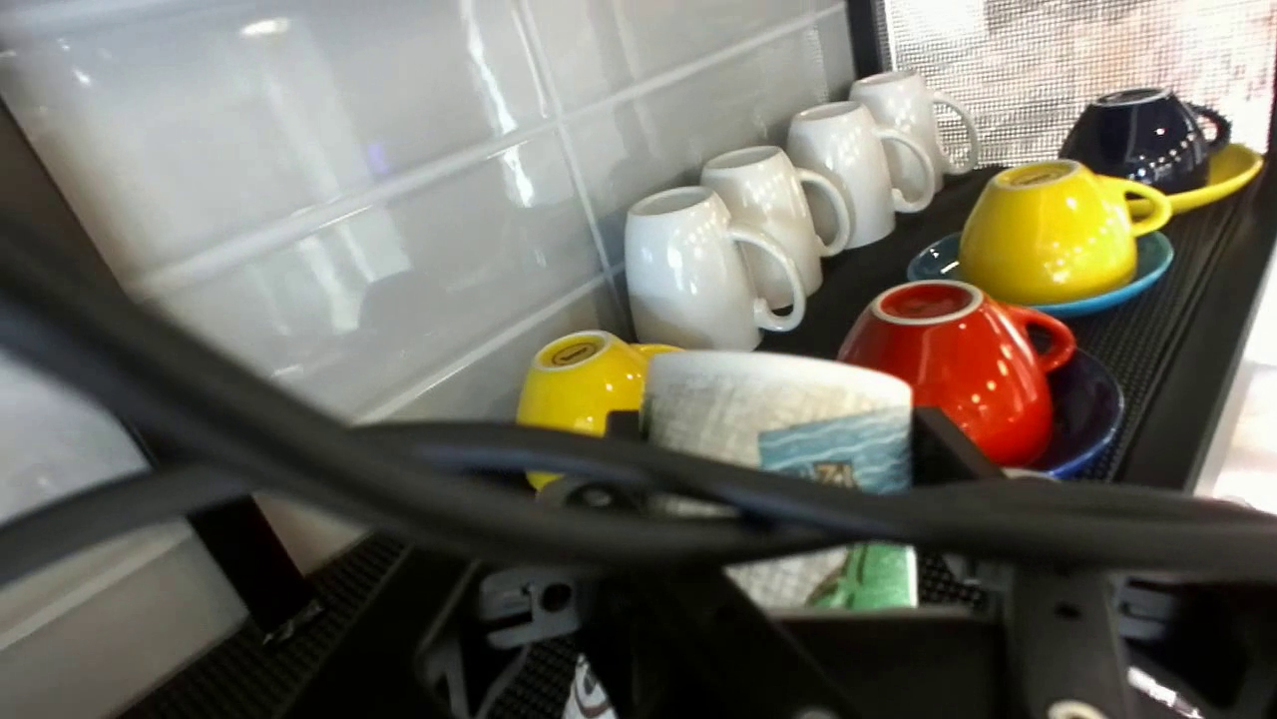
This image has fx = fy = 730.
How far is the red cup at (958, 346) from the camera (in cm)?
29.3
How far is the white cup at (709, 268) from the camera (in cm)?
45.4
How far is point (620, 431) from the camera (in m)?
0.151
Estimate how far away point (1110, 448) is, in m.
0.301
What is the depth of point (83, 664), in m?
0.309
